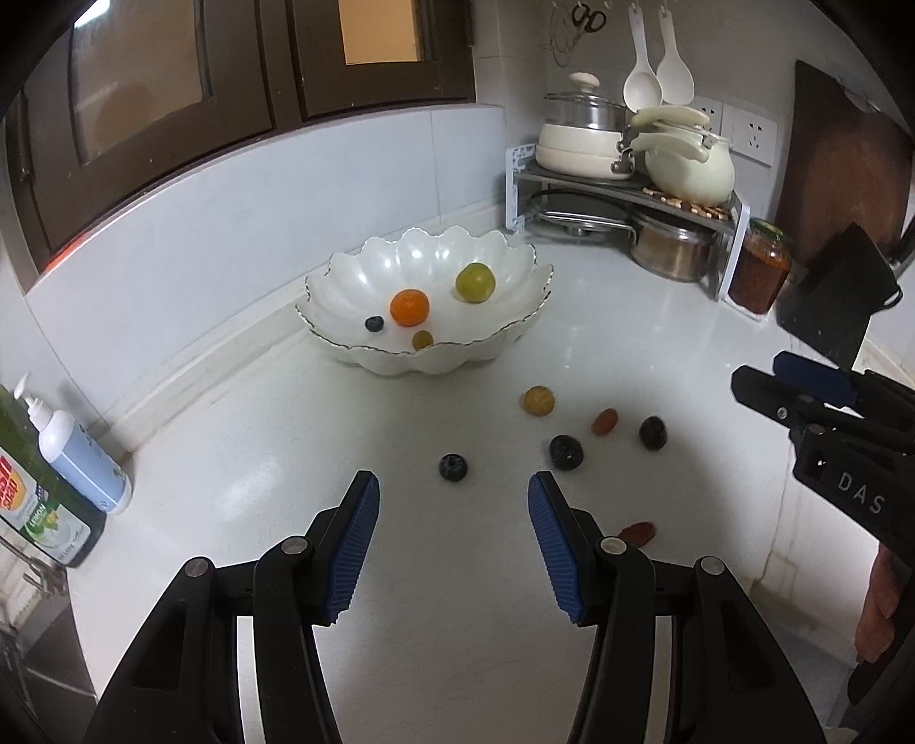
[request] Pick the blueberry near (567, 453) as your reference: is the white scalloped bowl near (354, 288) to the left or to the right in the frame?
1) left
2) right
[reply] 1
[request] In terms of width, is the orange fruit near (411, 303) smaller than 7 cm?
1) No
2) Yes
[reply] 2
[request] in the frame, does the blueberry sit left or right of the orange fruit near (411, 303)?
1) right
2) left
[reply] 1
